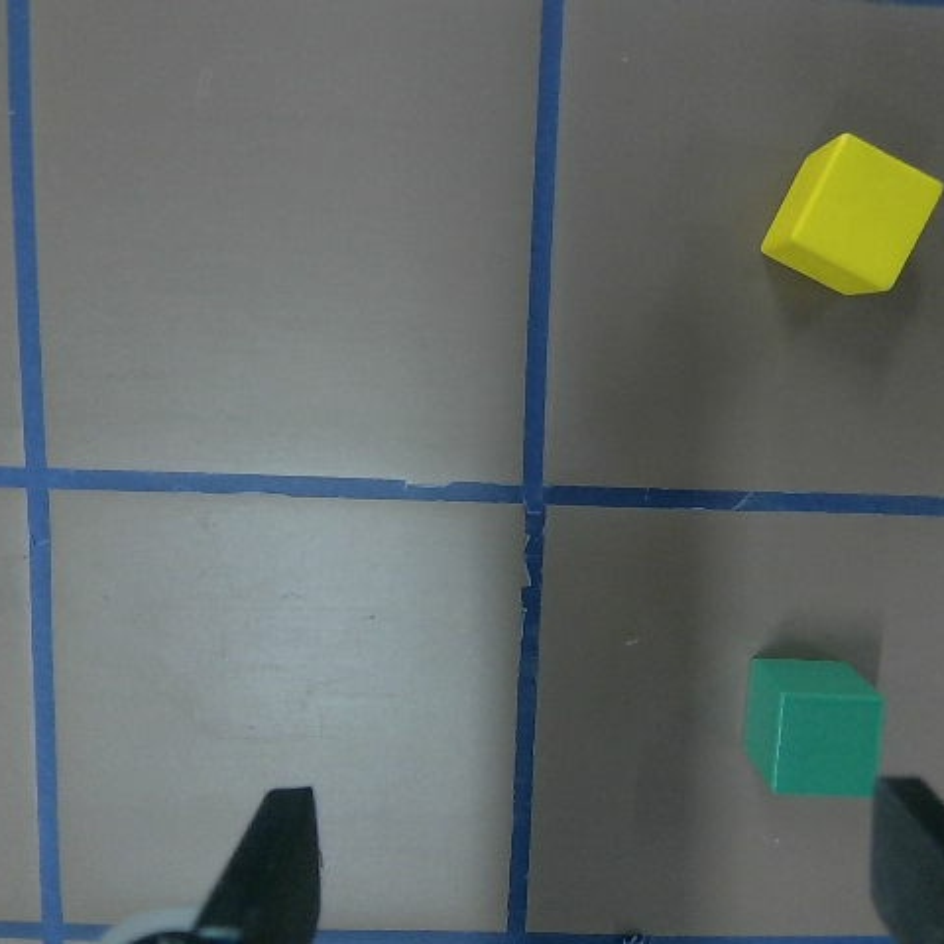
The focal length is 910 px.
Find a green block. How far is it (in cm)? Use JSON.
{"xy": [815, 716], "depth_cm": 41.6}
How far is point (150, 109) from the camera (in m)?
0.417
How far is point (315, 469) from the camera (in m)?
0.444
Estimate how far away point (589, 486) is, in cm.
44.9
